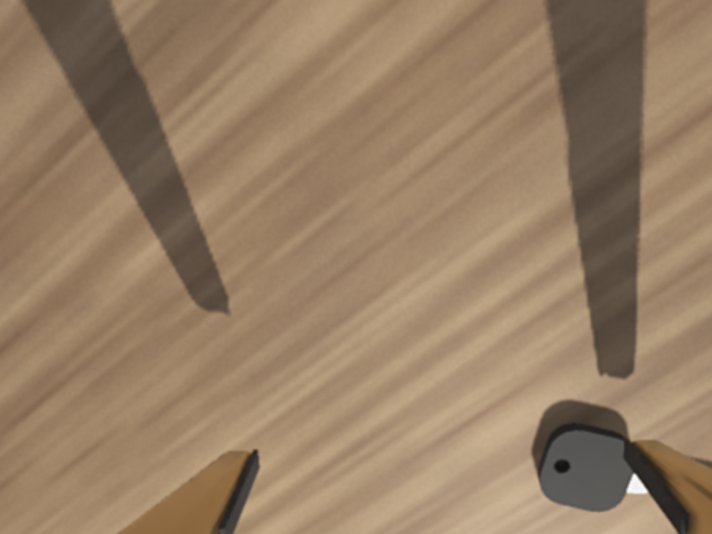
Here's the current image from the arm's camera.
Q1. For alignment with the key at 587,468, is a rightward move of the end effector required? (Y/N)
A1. Y.

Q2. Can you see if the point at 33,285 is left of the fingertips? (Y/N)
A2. Y.

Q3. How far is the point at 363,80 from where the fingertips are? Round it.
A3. 8 cm.

